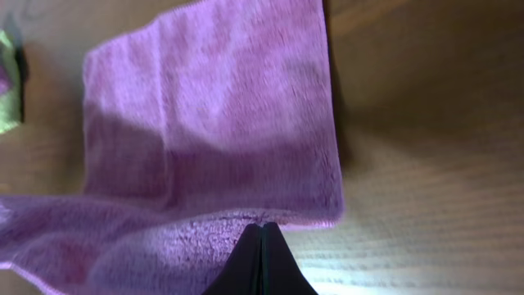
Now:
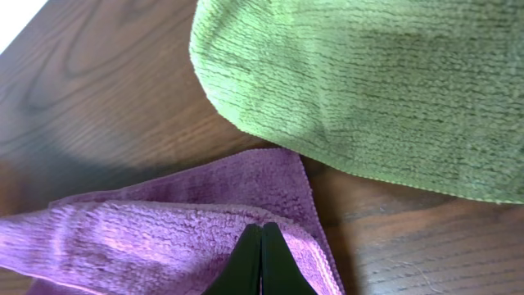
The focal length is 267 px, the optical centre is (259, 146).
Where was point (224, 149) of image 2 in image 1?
out of view
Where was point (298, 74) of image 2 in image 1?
out of view
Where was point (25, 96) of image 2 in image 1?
out of view
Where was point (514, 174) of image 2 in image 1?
out of view
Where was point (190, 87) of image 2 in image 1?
out of view
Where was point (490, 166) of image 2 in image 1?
out of view
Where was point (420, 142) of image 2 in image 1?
out of view
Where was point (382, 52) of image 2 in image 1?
out of view
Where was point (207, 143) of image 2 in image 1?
out of view
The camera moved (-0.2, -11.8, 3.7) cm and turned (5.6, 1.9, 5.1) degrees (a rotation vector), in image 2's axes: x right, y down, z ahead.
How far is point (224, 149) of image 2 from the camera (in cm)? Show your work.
Same point in image 1: out of view, so can't triangulate
Estimated depth ≈ 18.3 cm
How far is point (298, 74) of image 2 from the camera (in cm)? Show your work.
Same point in image 1: out of view, so can't triangulate
Estimated depth ≈ 14.9 cm
